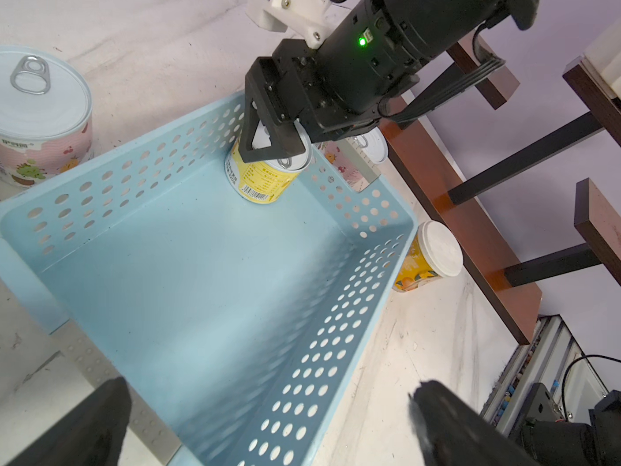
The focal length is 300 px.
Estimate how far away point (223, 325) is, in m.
0.261
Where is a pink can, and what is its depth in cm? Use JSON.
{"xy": [22, 95], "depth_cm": 19.9}
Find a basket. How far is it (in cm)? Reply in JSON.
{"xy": [210, 295], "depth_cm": 26.6}
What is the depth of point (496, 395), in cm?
40.8
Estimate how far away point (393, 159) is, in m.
0.509
